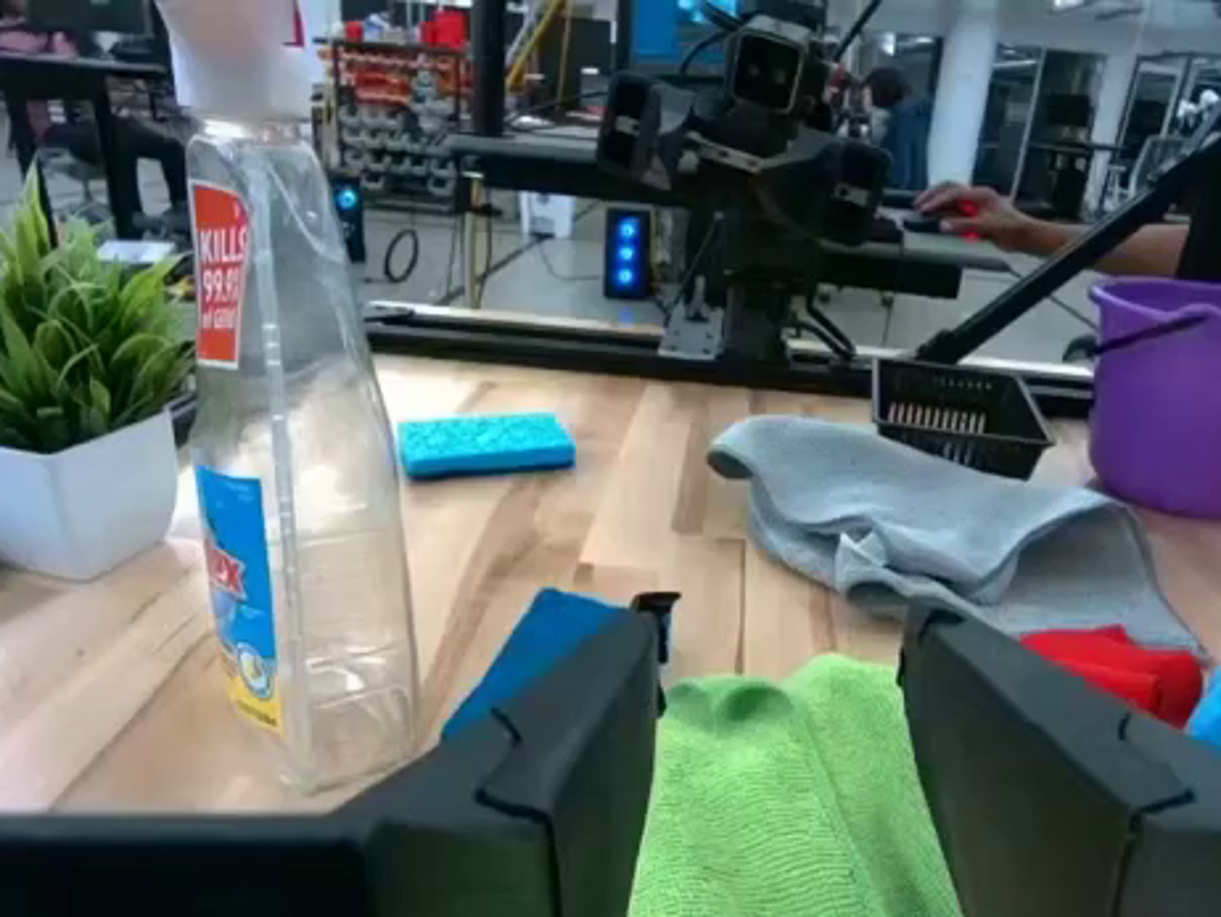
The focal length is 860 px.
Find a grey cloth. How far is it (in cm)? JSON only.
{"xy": [899, 527], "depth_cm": 45.1}
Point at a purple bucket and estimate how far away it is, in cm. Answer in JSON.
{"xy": [1211, 387], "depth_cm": 49.1}
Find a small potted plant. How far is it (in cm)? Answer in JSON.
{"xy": [35, 366], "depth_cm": 34.6}
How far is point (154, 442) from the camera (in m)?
0.404
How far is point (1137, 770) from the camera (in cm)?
6.4
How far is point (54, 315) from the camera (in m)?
0.348
